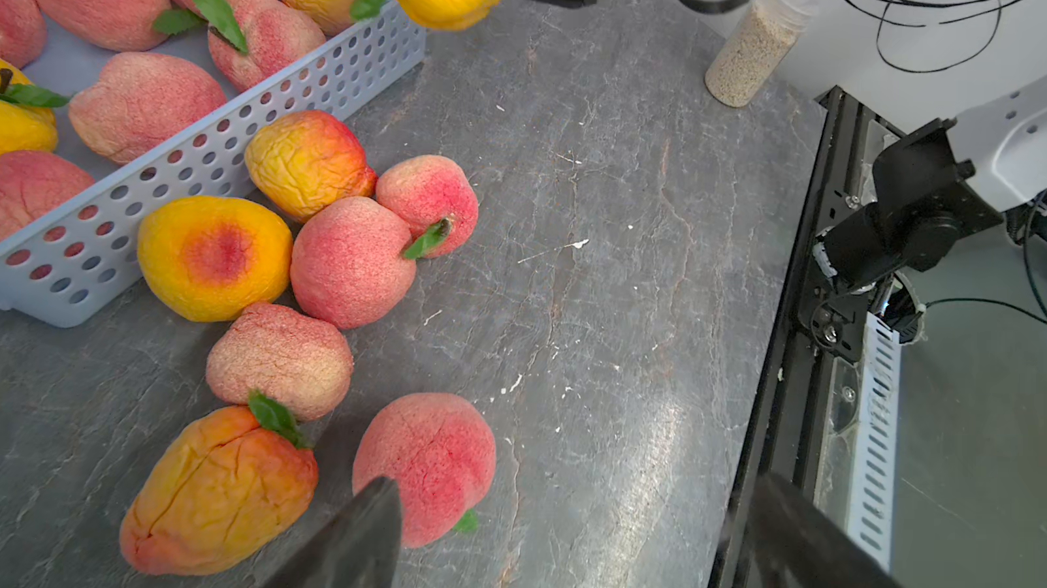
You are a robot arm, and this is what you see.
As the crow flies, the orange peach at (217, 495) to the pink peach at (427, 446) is 90 millimetres.
